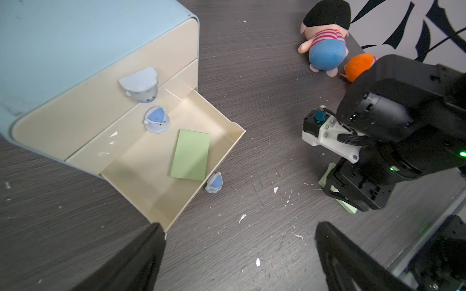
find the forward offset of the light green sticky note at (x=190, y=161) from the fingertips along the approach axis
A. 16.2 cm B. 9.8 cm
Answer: A. 16.2 cm
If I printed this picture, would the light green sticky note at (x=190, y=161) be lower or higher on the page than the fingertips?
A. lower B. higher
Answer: B. higher
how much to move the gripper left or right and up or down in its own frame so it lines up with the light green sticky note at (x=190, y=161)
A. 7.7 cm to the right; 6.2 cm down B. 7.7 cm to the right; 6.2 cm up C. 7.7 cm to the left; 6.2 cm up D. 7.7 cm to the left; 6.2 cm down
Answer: D. 7.7 cm to the left; 6.2 cm down
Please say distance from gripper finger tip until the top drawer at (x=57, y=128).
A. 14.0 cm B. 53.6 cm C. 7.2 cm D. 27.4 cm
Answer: A. 14.0 cm
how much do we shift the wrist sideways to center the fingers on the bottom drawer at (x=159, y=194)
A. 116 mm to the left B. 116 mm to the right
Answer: A. 116 mm to the left
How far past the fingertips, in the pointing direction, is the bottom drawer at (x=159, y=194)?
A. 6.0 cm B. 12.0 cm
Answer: B. 12.0 cm
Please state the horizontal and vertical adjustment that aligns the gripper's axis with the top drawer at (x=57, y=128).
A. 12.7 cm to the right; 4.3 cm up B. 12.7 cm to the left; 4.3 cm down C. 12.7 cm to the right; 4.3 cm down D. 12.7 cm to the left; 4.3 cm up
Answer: D. 12.7 cm to the left; 4.3 cm up
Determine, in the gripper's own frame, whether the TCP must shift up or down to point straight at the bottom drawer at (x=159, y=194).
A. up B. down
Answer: B. down
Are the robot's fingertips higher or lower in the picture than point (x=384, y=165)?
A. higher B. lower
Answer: B. lower
